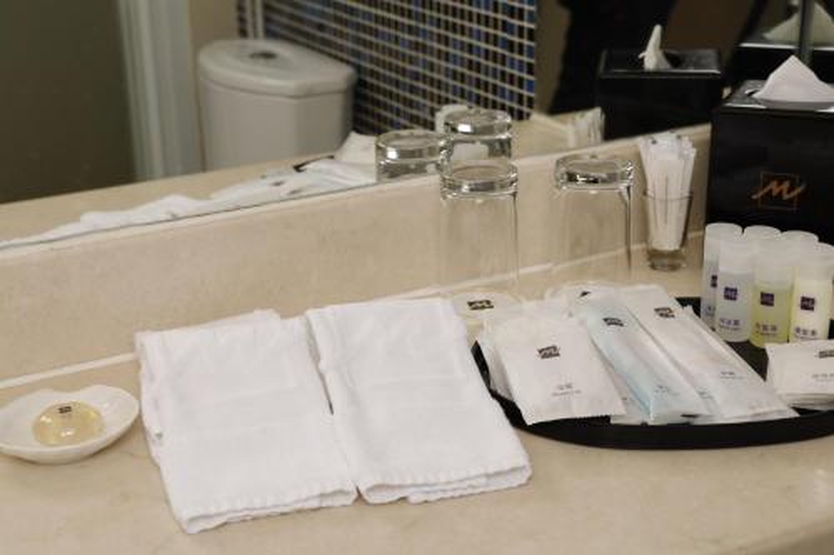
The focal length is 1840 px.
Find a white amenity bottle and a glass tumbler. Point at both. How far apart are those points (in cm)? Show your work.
White amenity bottle: pixel (713, 267), depth ≈ 135.2 cm
Glass tumbler: pixel (479, 235), depth ≈ 141.0 cm
Offset across the image ≈ 17.2 cm
Depth offset = 141.0 − 135.2 = 5.8 cm
Distance = √(offset across the image² + depth offset²) = √(17.2² + 5.8²) = 18.2 cm
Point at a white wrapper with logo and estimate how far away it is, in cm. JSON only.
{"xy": [703, 359], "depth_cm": 125.9}
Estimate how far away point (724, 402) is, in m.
1.22
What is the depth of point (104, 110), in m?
1.30
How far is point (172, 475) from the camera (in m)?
1.16
